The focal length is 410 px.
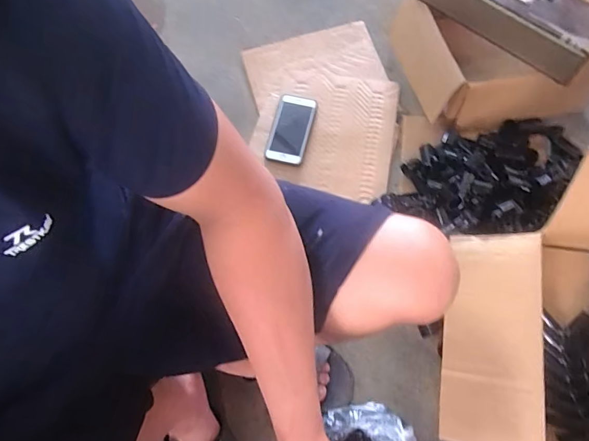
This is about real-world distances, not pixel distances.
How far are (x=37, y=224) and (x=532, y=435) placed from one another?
23.46 inches

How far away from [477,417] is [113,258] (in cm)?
51.5

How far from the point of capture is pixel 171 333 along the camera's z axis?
1.601 feet

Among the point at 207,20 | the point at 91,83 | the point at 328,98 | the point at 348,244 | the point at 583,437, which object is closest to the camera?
the point at 91,83

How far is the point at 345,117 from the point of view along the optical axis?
89.7 cm

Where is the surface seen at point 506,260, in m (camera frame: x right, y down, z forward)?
(0.314, 0.060, 0.588)

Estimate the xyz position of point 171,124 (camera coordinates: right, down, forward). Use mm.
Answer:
(-81, -64, 284)

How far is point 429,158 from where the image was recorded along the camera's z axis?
79.9 centimetres

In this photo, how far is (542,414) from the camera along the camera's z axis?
516 millimetres

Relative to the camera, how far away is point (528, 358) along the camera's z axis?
1.776ft

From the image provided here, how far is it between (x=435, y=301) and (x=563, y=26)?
0.601 meters

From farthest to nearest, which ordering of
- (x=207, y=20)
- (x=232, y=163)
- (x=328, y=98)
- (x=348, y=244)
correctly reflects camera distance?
(x=207, y=20), (x=328, y=98), (x=348, y=244), (x=232, y=163)

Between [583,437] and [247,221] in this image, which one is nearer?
[247,221]

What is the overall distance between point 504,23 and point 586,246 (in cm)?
41.6

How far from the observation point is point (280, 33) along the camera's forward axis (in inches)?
40.45

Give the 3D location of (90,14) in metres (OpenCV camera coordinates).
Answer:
(-0.105, -0.108, 0.226)

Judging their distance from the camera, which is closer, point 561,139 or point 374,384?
point 374,384

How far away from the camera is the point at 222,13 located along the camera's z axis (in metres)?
1.077

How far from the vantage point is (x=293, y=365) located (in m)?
0.375

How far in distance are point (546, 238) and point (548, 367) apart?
194mm

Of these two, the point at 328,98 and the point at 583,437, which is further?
the point at 328,98

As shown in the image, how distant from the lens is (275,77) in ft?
3.135

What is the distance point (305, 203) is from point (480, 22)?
567 millimetres
